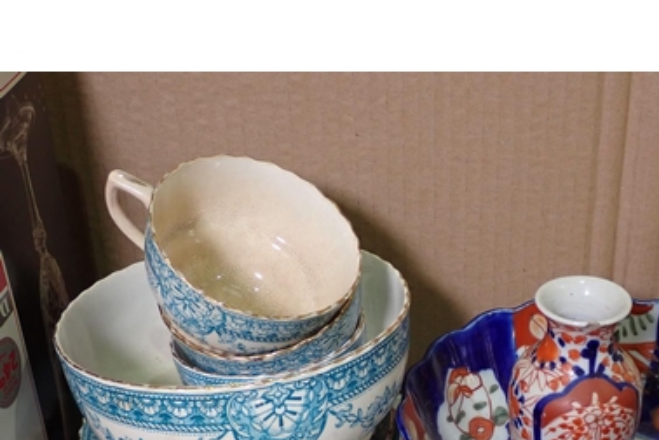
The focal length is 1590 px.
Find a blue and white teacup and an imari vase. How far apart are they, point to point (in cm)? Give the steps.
Blue and white teacup: at (241, 252), depth ≈ 70.5 cm
Imari vase: at (574, 393), depth ≈ 66.0 cm
Gap in the image plane ≈ 15.7 cm
Depth gap = 70.5 − 66.0 = 4.5 cm
Straight-line distance = √(gap in the image plane² + depth gap²) = √(15.7² + 4.5²) = 16.3 cm
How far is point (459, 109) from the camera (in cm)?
71.0
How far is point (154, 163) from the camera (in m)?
0.729
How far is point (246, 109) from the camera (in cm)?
71.1
